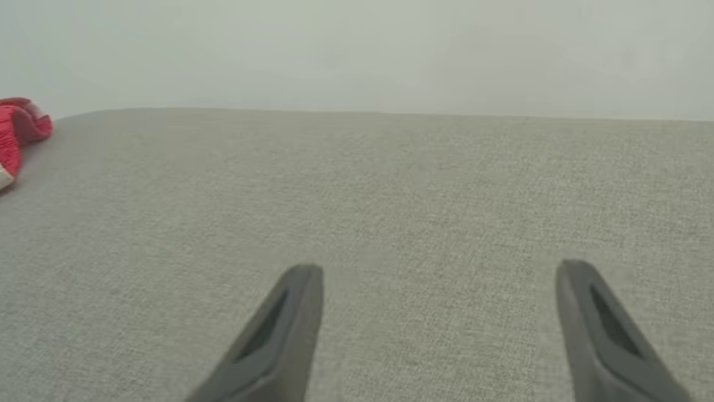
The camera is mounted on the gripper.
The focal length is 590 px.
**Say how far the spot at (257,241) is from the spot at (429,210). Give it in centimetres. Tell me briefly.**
Around 9.3 cm, point to point.

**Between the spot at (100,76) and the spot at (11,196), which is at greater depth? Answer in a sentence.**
It would be the spot at (100,76).

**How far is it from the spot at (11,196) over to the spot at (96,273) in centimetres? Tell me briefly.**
About 17.3 cm apart.

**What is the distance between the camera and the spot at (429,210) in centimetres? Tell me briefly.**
31.8 cm.

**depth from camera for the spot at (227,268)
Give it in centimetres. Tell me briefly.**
Estimated at 31.0 cm.

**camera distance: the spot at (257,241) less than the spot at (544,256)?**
no

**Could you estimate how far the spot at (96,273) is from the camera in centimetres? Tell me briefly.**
Depth: 33.7 cm.

